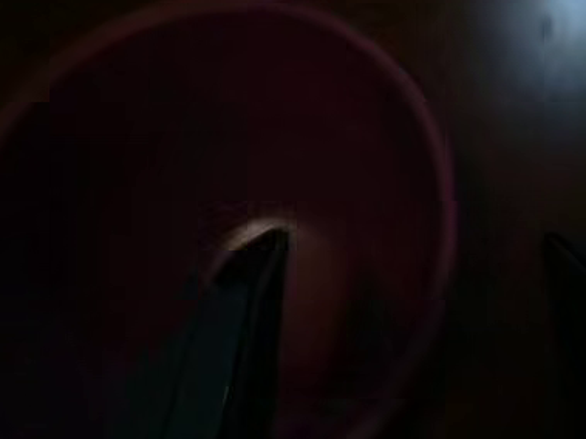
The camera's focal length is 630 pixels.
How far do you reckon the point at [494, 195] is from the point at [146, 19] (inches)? roughly 4.4 in
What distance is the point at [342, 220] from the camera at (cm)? roughly 17.6 cm
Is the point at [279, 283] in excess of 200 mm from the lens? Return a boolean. false
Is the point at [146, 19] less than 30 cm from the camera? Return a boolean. true
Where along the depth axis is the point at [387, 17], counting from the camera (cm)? roughly 22.7 cm
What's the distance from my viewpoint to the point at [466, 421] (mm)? roughly 170 mm
